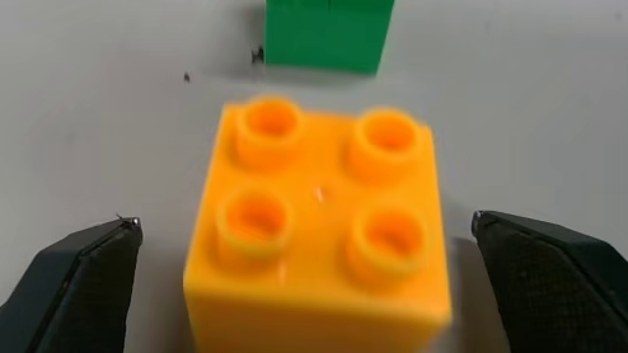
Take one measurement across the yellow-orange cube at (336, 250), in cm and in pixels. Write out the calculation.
True size ≈ 3.3 cm
Endpoints: (194, 235), (445, 263)
Size in the image = √((445 − 194)² + (263 − 235)²) = 253 px
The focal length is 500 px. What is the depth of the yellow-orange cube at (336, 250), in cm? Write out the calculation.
Distance from the camera = focal length × true size / size in the image = 500 × 3.3 / 253 = 6.5 cm
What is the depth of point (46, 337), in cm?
6.0
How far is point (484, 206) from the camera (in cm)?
11.5
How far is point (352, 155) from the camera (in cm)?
7.4
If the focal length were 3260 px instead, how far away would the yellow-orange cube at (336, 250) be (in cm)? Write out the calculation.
Distance from the camera = focal length × true size / size in the image = 3260 × 3.3 / 253 = 42.5 cm
